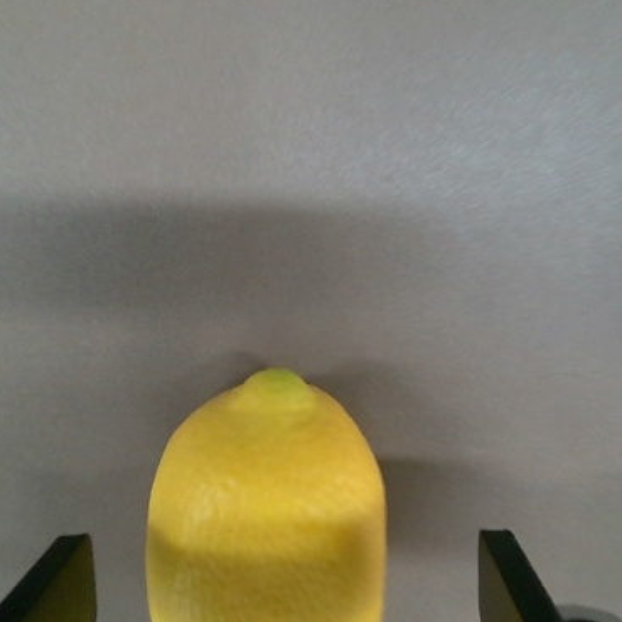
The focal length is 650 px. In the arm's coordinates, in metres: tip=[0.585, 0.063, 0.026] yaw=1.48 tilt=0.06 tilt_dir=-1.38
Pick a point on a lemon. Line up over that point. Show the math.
Lemon: at (267, 498)
Where the gripper would land: (286, 543)
Offset right in the image: about -0.001 m
Offset up in the image: about 0.022 m
Image right, in the arm's axes = (cos(yaw), sin(yaw)) = (cos(1.48), sin(1.48)) = (0.091, 0.996)
Image up, in the arm's axes = (-sin(yaw), cos(yaw)) = (-0.996, 0.091)
Move = offset right * image right + offset up * image up = -0.001 * (0.091, 0.996) + 0.022 * (-0.996, 0.091) = (-0.022, 0.001) m
New position = tip + move = (0.585, 0.063) + (-0.022, 0.001) = (0.563, 0.064) m
Distance to move = sqrt((-0.022)^2 + 0.001^2) = 0.022 m
Lined up before moving (within 0.02 m)? 0.022 >= 0.02, so no
